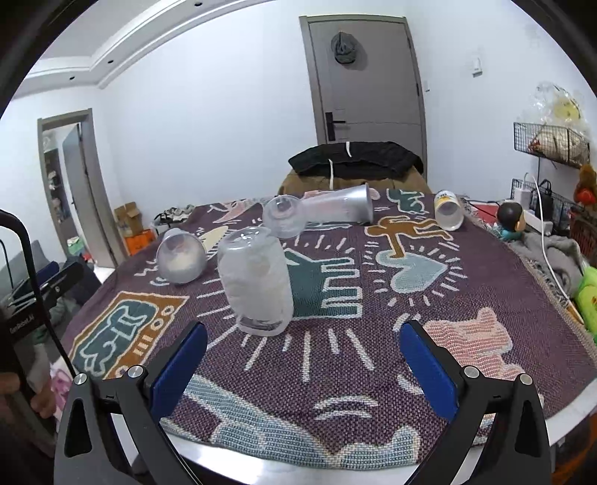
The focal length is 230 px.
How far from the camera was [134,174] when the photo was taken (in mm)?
1897

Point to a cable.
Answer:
(543, 250)

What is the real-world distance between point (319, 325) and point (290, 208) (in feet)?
0.863

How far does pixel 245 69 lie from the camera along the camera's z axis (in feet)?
4.467

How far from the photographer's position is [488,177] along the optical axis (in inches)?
31.11

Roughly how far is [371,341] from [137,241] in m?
2.801

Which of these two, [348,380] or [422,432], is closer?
[422,432]

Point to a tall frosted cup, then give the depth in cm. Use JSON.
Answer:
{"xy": [341, 205], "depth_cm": 45.2}

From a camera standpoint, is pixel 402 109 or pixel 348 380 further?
pixel 402 109

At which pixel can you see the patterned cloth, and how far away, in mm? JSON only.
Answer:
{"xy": [373, 299], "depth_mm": 264}

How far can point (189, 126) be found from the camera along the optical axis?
64.23 inches

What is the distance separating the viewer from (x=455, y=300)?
0.746ft

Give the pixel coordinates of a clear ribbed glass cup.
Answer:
(258,280)

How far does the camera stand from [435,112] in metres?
1.184

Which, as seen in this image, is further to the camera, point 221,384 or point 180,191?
point 180,191

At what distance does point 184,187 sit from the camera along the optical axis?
76.06 inches

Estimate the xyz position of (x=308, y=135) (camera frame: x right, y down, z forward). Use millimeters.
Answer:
(48, -936, 1619)

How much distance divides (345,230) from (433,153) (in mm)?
1507

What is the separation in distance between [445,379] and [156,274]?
1.533 ft

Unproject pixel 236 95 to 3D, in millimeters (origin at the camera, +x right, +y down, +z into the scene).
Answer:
(-533, -1311, 1483)

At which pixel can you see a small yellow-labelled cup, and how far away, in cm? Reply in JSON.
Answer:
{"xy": [450, 215], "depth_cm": 38.3}

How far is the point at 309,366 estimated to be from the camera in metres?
0.195
